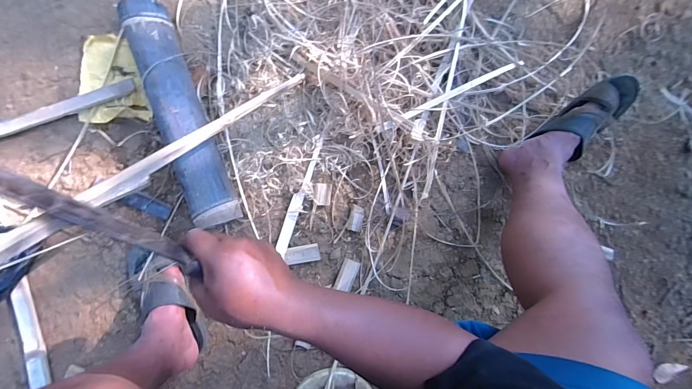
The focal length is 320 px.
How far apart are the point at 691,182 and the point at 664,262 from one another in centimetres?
22.3

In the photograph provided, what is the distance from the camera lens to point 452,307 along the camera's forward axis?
72.2 centimetres

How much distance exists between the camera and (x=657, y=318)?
818 mm

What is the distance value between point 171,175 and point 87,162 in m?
0.178

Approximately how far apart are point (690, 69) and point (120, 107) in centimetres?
138.3

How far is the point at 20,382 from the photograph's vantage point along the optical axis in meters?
0.672

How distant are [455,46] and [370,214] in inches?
16.02

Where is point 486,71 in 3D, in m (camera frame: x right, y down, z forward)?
(0.320, -0.280, 0.725)

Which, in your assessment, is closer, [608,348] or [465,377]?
[465,377]

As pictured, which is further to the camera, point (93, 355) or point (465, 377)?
point (93, 355)

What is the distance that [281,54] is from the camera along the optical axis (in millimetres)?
714

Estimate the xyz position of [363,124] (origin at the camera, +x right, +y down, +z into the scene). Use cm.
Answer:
(3.9, -15.7, 71.4)

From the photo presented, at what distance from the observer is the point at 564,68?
0.750 metres

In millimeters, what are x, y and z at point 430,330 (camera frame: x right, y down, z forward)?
(90, 145, 340)

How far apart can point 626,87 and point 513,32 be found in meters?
0.260

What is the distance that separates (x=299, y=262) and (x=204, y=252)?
1.344ft

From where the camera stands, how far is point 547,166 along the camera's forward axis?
62.9 cm

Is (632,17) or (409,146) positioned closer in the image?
(409,146)

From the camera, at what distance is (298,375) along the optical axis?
690 mm

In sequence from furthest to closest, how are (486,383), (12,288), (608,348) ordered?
(12,288)
(608,348)
(486,383)

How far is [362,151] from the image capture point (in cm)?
71.8

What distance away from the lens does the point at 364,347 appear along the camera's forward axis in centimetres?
32.3

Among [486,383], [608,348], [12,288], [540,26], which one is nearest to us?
[486,383]
